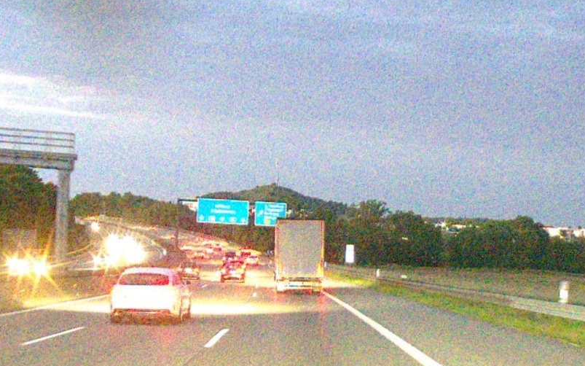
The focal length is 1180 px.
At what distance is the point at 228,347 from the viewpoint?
22.0 metres

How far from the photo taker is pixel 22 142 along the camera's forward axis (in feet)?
190

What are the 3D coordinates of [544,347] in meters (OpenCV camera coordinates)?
(4.95, 3.07, 22.78)

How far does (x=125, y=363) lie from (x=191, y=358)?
1.47 meters

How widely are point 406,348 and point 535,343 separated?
3.46 metres

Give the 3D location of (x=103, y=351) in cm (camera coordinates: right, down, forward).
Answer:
(-332, 281, 2068)

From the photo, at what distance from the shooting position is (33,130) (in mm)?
57933

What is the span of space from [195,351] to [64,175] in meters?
38.4

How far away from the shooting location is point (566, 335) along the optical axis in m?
25.7

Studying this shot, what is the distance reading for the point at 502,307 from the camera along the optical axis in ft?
117

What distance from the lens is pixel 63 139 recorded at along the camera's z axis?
5867cm

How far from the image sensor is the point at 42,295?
44599mm

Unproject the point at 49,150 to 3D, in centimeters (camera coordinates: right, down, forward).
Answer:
(-1193, -148, 5870)

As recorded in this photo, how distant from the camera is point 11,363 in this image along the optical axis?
18022mm

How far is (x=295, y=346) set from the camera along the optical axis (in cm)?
2245
